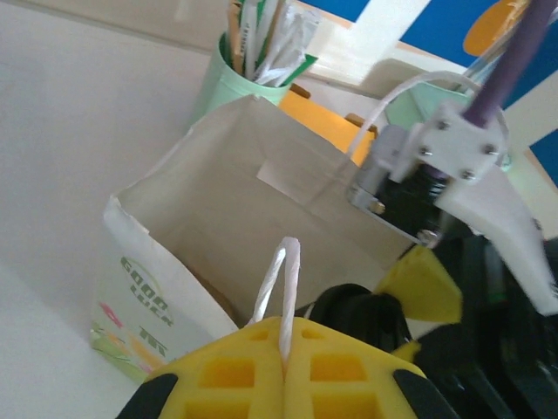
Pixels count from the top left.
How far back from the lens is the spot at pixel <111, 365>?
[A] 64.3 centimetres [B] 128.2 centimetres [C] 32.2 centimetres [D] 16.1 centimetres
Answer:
C
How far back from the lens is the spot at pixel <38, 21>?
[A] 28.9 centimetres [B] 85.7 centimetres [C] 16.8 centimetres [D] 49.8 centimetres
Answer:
D
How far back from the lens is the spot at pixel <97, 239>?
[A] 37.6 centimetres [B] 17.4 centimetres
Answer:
A
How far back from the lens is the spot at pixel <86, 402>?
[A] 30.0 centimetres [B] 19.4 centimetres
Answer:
A
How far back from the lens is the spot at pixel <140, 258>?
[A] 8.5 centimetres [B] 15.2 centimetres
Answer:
B
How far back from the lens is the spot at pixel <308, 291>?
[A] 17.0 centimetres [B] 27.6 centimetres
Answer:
B
